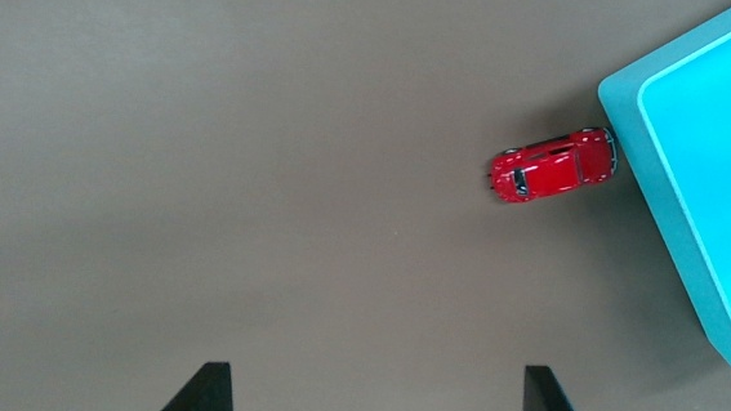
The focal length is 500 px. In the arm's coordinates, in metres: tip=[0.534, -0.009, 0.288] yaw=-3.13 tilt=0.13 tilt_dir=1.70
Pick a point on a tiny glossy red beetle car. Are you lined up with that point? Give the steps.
Tiny glossy red beetle car: pixel (555, 166)
Spot straight below the gripper: (394, 183)
Offset right in the picture ≈ 0.134 m
Offset up in the picture ≈ 0.018 m
Picture right, in the arm's axes = (cos(yaw), sin(yaw)) = (cos(-3.13), sin(-3.13)) = (-1.000, -0.012)
Picture up, in the arm's axes = (-sin(yaw), cos(yaw)) = (0.012, -1.000)
Move = offset right × picture right + offset up × picture up = 0.134 × (-1.000, -0.012) + 0.018 × (0.012, -1.000) = (-0.134, -0.020) m
Goal = tip + move = (0.534, -0.009) + (-0.134, -0.020) = (0.400, -0.029) m
Distance to move = √((-0.134)² + (-0.020)²) = 0.135 m
Lined up (within 0.02 m)? 0.135 ≥ 0.02, so no
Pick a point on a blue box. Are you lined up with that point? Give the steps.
Blue box: pixel (717, 115)
Spot straight below the gripper: (394, 183)
Offset right in the picture ≈ 0.289 m
Offset up in the picture ≈ 0.057 m
Picture right, in the arm's axes = (cos(yaw), sin(yaw)) = (cos(-3.13), sin(-3.13)) = (-1.000, -0.012)
Picture up, in the arm's axes = (-sin(yaw), cos(yaw)) = (0.012, -1.000)
Move = offset right × picture right + offset up × picture up = 0.289 × (-1.000, -0.012) + 0.057 × (0.012, -1.000) = (-0.288, -0.060) m
Goal = tip + move = (0.534, -0.009) + (-0.288, -0.060) = (0.246, -0.069) m
Distance to move = √((-0.288)² + (-0.060)²) = 0.294 m
Lined up (within 0.02 m)? 0.294 ≥ 0.02, so no
